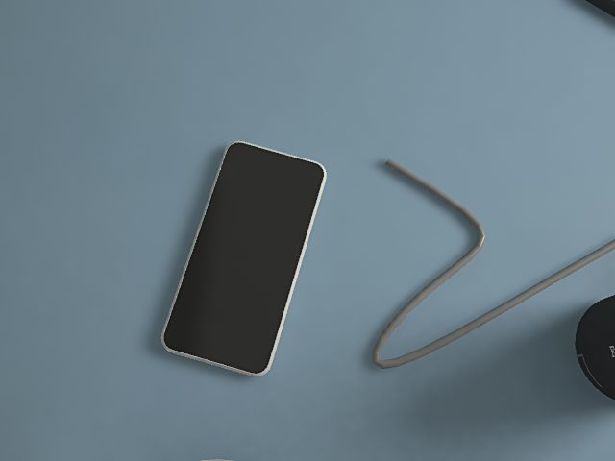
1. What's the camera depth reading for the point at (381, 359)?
432 mm
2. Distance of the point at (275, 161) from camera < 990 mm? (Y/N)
Y
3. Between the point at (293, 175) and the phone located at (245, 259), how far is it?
71 mm
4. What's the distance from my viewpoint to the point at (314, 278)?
450 mm
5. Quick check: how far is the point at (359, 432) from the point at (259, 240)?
147 mm
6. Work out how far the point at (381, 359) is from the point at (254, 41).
261 mm
